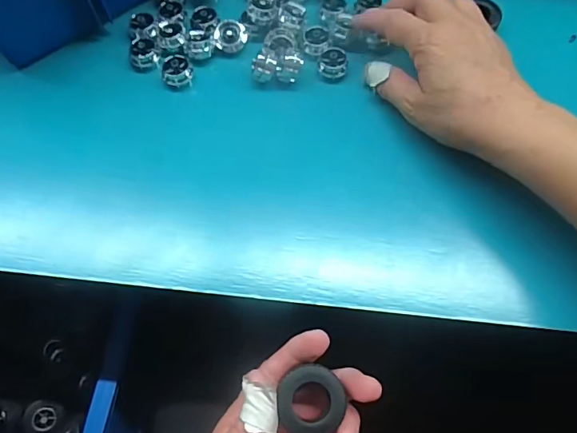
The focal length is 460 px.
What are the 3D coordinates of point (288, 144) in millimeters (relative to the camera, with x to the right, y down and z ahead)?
(0, -55, 347)

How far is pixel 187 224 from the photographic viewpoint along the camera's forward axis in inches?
12.51

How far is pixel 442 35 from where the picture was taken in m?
0.298

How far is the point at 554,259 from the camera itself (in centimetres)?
27.5

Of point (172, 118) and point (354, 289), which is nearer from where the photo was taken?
point (354, 289)

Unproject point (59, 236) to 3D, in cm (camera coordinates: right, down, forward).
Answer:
(-15.5, 1.3, 31.2)

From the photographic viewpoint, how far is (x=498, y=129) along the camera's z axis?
0.270 meters

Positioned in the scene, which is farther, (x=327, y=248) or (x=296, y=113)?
(x=296, y=113)

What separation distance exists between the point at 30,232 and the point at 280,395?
20.3cm

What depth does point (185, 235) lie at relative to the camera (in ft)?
1.025

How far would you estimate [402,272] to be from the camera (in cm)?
28.8

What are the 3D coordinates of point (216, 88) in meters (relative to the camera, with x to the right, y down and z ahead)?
(-0.058, -0.104, 0.371)

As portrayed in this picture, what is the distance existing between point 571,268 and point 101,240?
0.969ft

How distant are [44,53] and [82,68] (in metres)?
0.035

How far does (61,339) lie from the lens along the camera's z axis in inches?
19.00

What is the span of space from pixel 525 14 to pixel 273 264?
31.5 centimetres

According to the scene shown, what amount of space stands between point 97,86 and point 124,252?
153 millimetres

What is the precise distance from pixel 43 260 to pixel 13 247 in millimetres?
24

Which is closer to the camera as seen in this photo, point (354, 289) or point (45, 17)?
point (354, 289)

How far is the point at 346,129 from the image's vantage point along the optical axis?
0.342 metres

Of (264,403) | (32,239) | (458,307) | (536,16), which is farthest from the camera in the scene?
(536,16)

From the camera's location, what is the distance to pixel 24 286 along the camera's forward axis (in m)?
0.493

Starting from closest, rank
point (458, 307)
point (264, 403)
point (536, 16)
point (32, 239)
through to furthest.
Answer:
point (264, 403) → point (458, 307) → point (32, 239) → point (536, 16)
